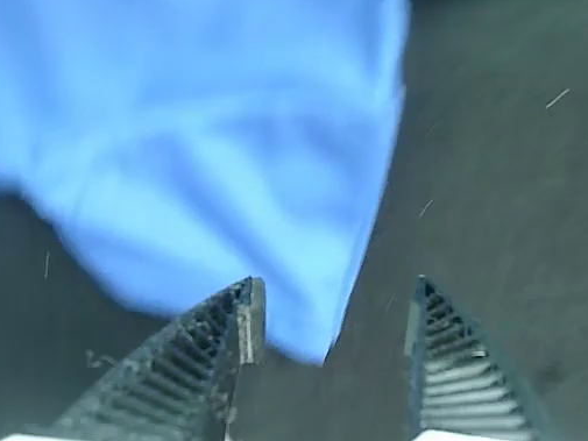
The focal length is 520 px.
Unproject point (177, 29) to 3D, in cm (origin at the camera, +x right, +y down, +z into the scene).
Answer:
(-4.4, -7.2, 19.8)

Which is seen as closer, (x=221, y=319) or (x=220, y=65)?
(x=221, y=319)

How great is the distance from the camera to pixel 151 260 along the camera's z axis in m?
0.23

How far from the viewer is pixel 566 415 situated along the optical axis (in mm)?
251

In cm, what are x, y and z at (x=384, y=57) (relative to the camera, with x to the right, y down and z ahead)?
(3.5, -6.3, 20.2)

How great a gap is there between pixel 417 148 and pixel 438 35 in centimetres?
4.4

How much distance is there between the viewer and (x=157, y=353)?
0.10m

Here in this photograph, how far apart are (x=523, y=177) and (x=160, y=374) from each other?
17.7 centimetres

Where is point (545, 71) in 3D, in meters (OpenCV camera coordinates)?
(0.099, -0.058, 0.206)

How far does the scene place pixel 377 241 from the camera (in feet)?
0.74

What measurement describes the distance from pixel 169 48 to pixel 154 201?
6.2cm

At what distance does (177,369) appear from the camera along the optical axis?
98mm

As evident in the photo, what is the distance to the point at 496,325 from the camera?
0.24 metres

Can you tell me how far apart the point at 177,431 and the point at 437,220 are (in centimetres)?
16.4

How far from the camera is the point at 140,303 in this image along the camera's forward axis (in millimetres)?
232

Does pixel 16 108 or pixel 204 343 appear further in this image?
pixel 16 108

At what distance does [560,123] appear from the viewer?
21.2cm

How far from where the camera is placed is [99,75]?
0.20 meters

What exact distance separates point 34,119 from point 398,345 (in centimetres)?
18.1

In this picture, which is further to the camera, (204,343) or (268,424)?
(268,424)
